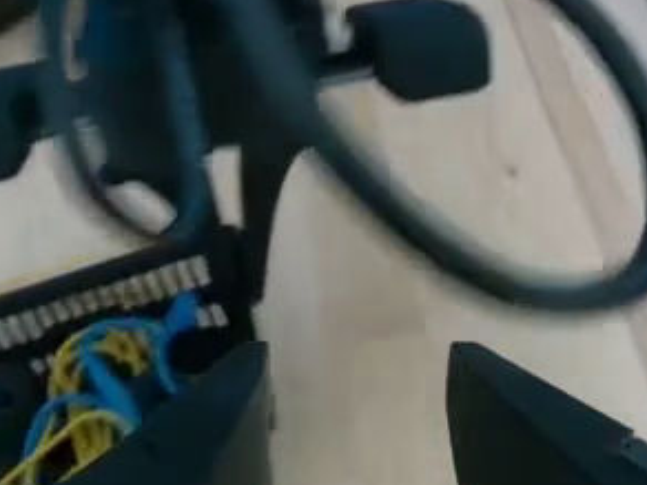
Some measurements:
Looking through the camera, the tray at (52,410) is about 276 mm away.
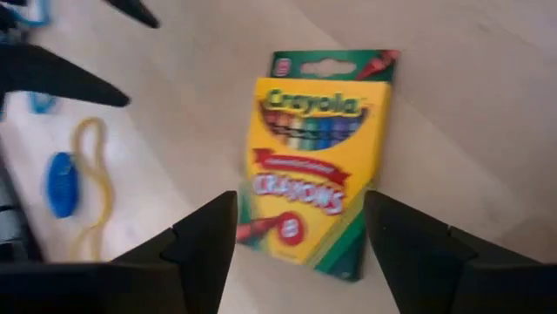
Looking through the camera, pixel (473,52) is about 124 mm away.
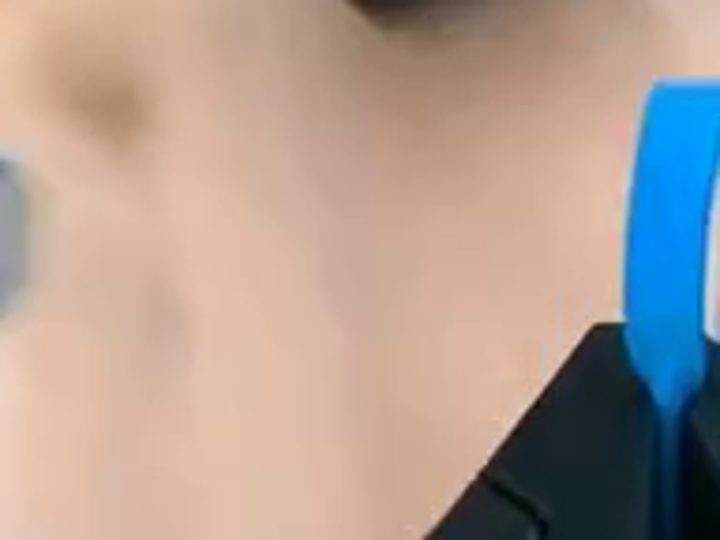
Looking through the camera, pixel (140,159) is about 418 mm away.
